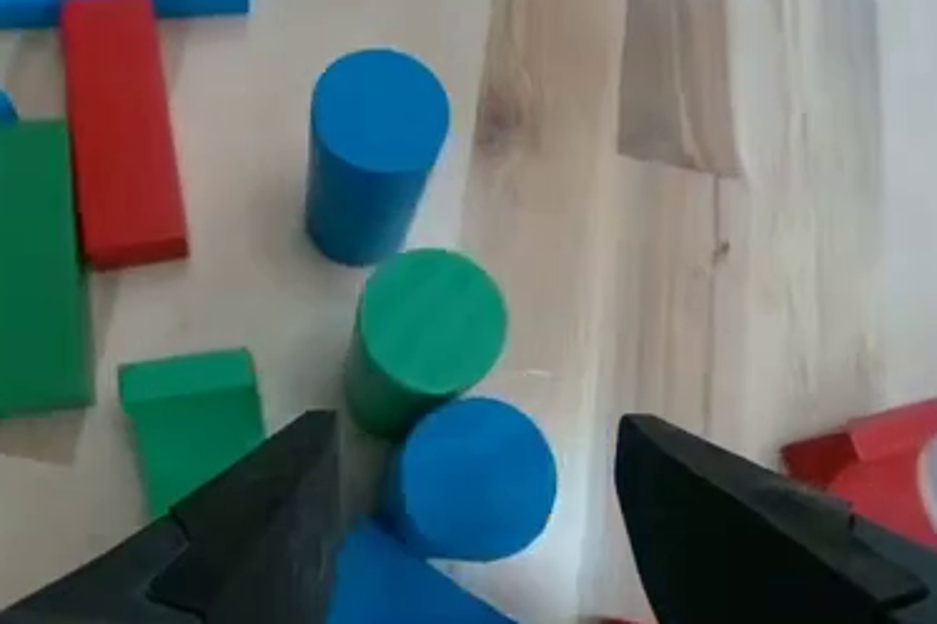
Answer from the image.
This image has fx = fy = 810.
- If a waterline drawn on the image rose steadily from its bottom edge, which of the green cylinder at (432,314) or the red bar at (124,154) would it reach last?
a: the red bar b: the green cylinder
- a
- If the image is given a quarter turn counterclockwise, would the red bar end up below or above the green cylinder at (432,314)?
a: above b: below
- b
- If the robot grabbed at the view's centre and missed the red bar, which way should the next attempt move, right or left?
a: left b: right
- a
